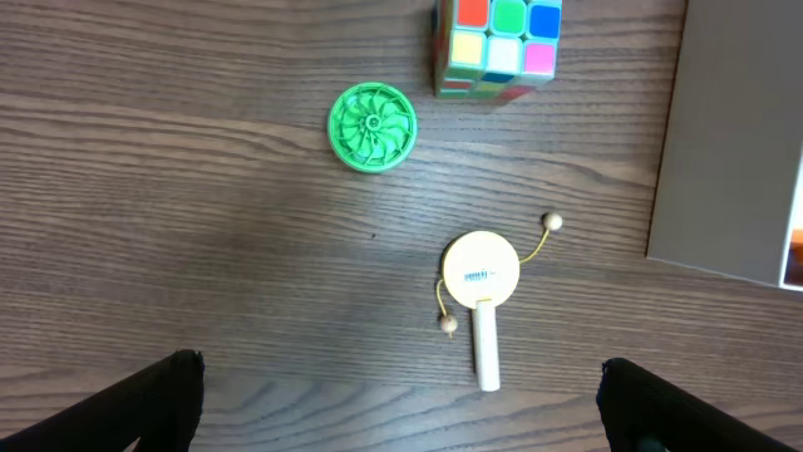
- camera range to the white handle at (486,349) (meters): 0.261
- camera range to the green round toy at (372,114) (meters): 0.232
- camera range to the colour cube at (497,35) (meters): 0.203
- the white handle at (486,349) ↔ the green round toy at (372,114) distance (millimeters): 162
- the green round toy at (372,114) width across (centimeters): 5.1
